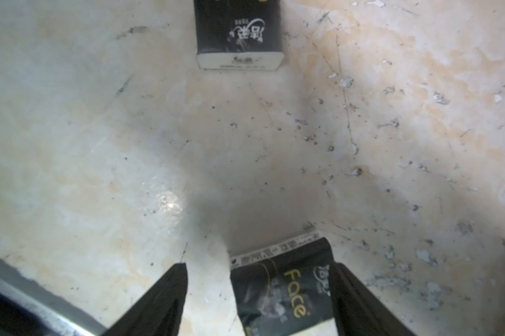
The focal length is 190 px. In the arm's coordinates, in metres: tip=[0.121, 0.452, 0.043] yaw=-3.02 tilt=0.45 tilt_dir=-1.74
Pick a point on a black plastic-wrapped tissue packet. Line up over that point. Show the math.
Black plastic-wrapped tissue packet: at (281, 293)
Spot straight below the gripper: (247, 255)
Offset right in the picture ≈ 0.018 m
Offset up in the picture ≈ -0.016 m
Picture right, in the arm's axes = (cos(yaw), sin(yaw)) = (cos(-3.02), sin(-3.02)) = (-0.993, -0.121)
Picture up, in the arm's axes = (-sin(yaw), cos(yaw)) = (0.121, -0.993)
Move = offset right × picture right + offset up × picture up = 0.018 × (-0.993, -0.121) + (-0.016) × (0.121, -0.993) = (-0.020, 0.014) m
New position = tip + move = (0.121, 0.452) + (-0.020, 0.014) = (0.101, 0.466) m
Distance to move = √((-0.020)² + 0.014²) = 0.024 m
Lined up before the move (within 0.02 m)? 0.024 ≥ 0.02, so no
